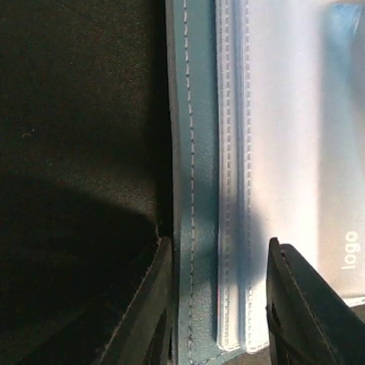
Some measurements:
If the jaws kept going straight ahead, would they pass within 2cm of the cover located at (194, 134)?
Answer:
No.
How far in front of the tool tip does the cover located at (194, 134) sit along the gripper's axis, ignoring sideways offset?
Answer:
Roughly 7mm.
